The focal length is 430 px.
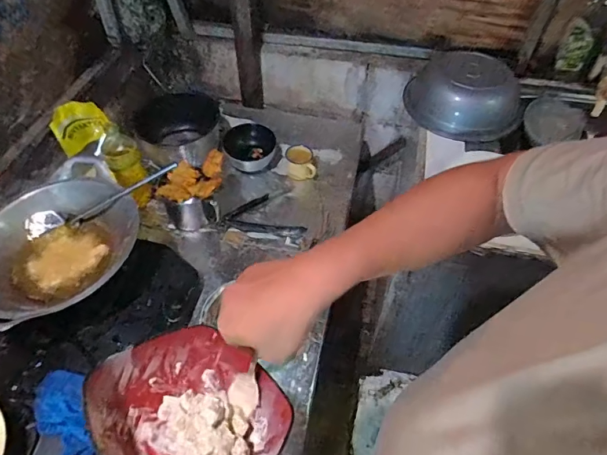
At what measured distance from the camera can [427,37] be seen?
4.258 feet

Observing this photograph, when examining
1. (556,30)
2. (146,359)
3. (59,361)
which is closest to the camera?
(146,359)

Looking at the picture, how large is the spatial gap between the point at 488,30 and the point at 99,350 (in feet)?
4.242

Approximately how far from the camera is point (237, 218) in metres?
1.114

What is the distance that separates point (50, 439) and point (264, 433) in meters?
0.446

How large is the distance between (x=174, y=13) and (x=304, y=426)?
125.4 cm

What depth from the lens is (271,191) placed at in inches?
46.57

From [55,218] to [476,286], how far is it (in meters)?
0.981

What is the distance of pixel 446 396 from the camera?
350mm

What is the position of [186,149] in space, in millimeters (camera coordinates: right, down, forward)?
(-296, -198, 1078)

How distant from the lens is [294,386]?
0.855 m

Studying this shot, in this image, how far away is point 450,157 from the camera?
1043mm

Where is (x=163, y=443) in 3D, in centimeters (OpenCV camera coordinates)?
(-14.1, 21.8, 43.1)

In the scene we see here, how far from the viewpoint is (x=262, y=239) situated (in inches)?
42.45

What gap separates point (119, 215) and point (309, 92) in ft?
2.731

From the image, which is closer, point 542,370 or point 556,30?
point 542,370

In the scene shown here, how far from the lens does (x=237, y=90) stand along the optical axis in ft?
4.856

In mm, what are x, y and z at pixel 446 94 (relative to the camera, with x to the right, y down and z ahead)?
(359, -334, 1075)

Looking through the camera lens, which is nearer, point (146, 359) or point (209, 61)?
point (146, 359)

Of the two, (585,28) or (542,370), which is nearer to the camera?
(542,370)

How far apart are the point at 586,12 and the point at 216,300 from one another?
3.994 feet

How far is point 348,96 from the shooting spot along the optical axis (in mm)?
1434

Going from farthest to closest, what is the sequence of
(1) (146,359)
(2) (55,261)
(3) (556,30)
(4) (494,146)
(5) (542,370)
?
(3) (556,30), (4) (494,146), (2) (55,261), (1) (146,359), (5) (542,370)
